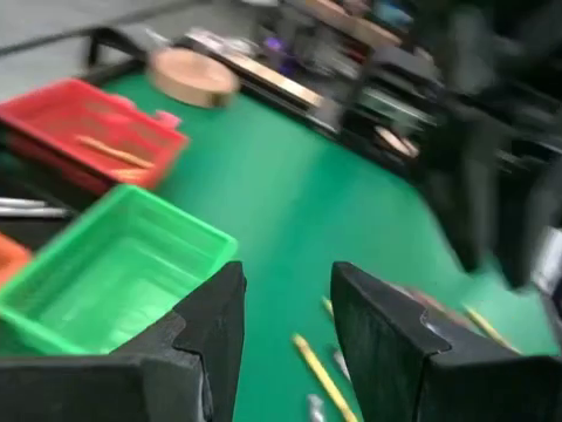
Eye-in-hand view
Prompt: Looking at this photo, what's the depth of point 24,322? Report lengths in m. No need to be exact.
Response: About 0.21 metres.

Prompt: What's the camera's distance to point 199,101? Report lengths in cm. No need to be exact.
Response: About 59 centimetres.

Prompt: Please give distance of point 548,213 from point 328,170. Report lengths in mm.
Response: About 415 millimetres.

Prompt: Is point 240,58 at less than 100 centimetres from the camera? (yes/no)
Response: Yes.

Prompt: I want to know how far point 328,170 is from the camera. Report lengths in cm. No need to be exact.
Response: About 62 centimetres.

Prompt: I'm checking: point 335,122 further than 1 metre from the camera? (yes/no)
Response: No.

